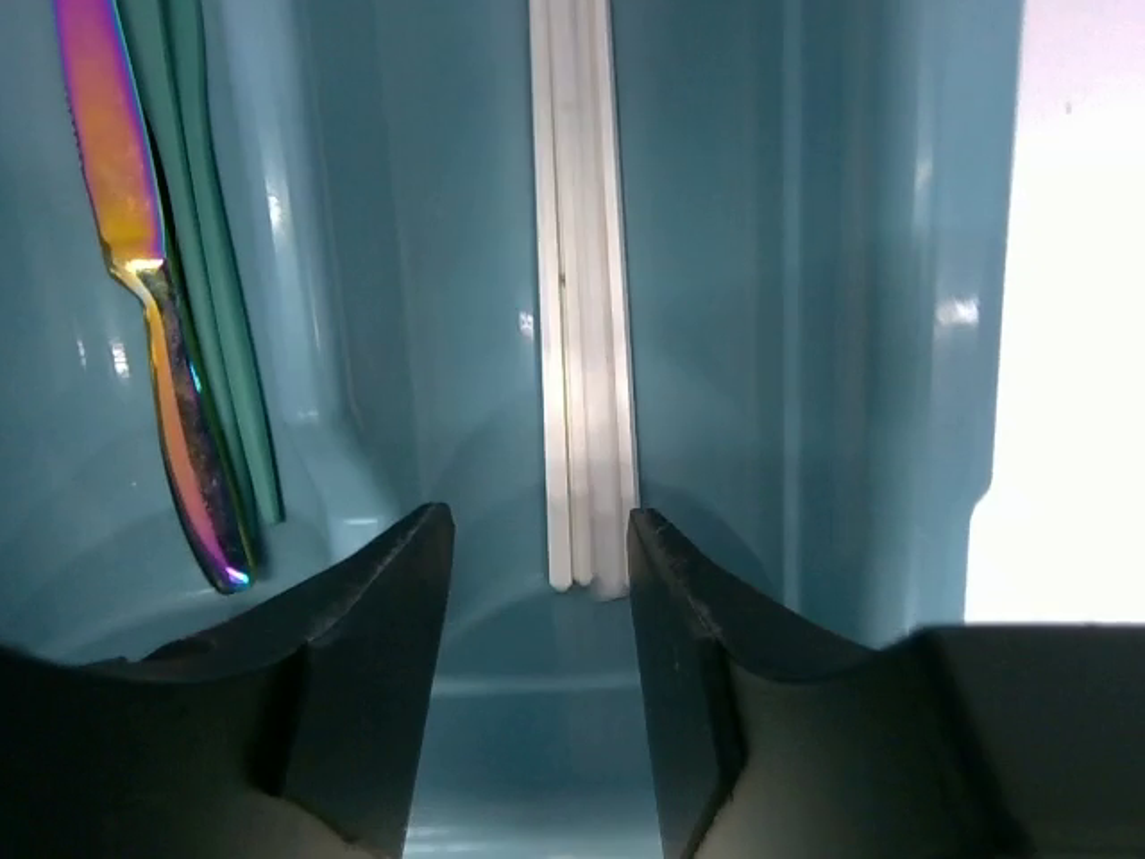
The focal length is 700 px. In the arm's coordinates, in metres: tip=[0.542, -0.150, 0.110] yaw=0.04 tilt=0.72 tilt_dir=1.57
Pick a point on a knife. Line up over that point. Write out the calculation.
Knife: at (135, 233)
Where the gripper would land: (541, 466)
Error right in the picture ≈ -0.111 m
Error up in the picture ≈ 0.067 m
Picture right, in the arm's axes = (cos(yaw), sin(yaw)) = (cos(0.04), sin(0.04)) = (0.999, 0.040)
Picture up, in the arm's axes = (-sin(yaw), cos(yaw)) = (-0.040, 0.999)
Move = error right * picture right + error up * picture up = -0.111 * (0.999, 0.040) + 0.067 * (-0.040, 0.999) = (-0.114, 0.062) m
New position = tip + move = (0.542, -0.150) + (-0.114, 0.062) = (0.428, -0.088) m
Distance to move = sqrt((-0.114)^2 + 0.062^2) = 0.130 m
Lined up before the move (within 0.02 m)? 0.130 >= 0.02, so no
